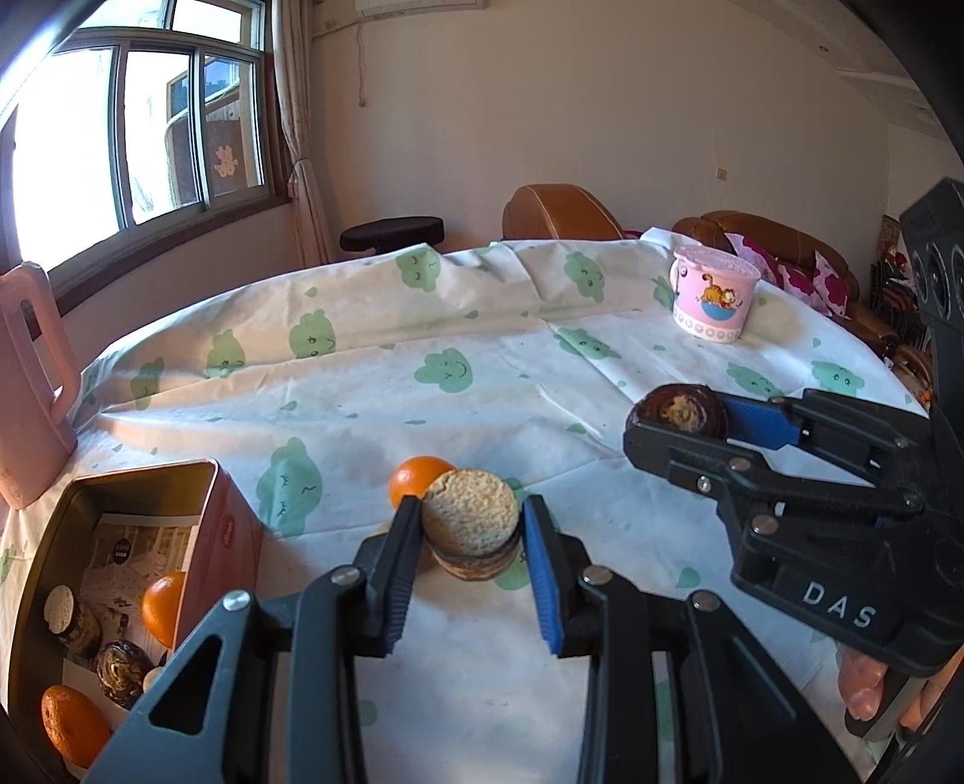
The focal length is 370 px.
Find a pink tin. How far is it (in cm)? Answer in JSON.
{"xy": [714, 284], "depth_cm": 28.8}
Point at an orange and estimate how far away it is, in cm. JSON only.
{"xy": [413, 477], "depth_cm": 16.0}
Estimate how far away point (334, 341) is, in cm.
30.9
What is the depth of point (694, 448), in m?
0.101
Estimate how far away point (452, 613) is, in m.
0.136
